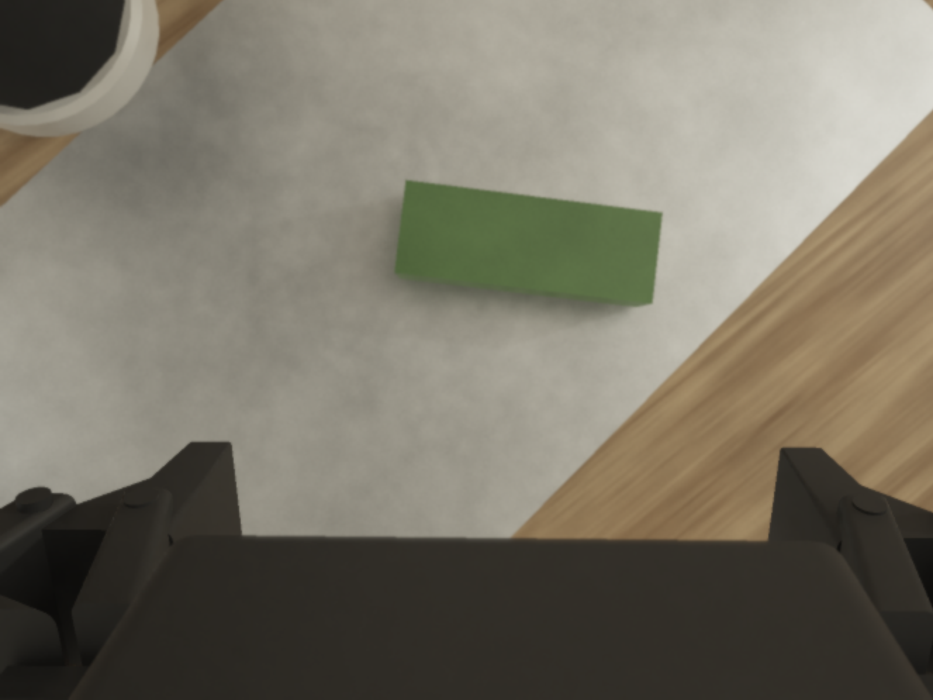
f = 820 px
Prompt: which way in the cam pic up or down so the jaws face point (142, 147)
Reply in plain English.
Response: To face point (142, 147) head-on, the arm should shift in its camera frame up.

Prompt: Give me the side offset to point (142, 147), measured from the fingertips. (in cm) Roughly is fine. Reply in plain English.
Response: Measured left/right from the fingertips, point (142, 147) sits 15 cm to the left.

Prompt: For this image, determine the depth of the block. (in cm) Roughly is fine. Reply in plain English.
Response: The block sits 31 cm from the camera.

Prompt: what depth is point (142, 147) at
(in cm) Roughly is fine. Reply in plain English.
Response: The image puts point (142, 147) at a depth of 34 cm.

